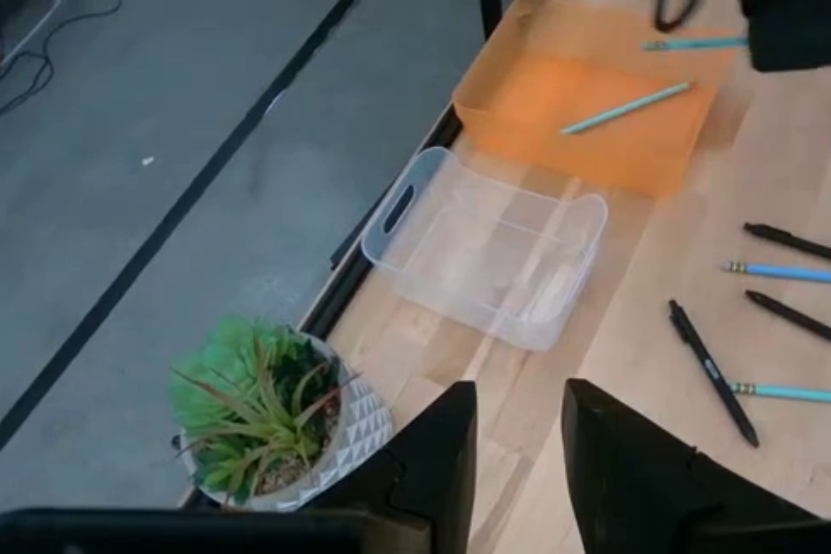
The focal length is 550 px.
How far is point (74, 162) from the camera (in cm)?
200.8
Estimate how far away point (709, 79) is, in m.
0.610
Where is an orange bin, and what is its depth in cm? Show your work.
Pixel: (562, 67)
Endpoints: (479, 55), (700, 125)
Span in pixels = sqrt((700 - 479)^2 + (125 - 55)^2) = 232 px
True span ≈ 25.9 cm
Distance from the camera = focal length * true span / span in pixels = 550 * 25.9 / 232 = 61.4 cm
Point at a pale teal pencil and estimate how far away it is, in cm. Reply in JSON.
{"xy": [745, 389], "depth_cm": 46.9}
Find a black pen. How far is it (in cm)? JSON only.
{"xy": [680, 321], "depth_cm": 50.0}
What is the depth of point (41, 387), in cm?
159.7
